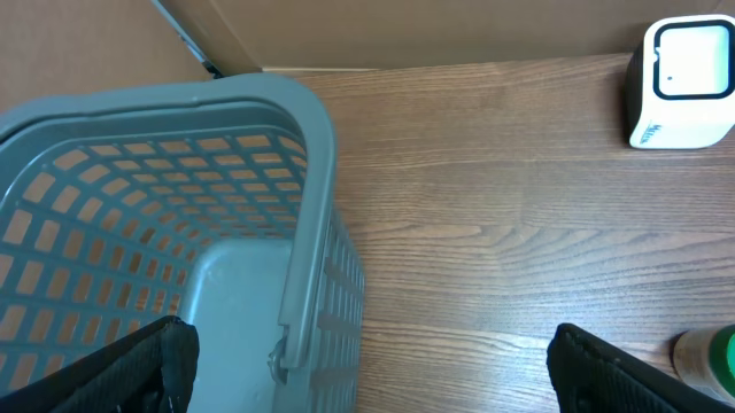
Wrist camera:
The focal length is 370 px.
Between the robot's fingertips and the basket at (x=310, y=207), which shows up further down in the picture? the robot's fingertips
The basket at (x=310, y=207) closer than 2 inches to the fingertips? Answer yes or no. no
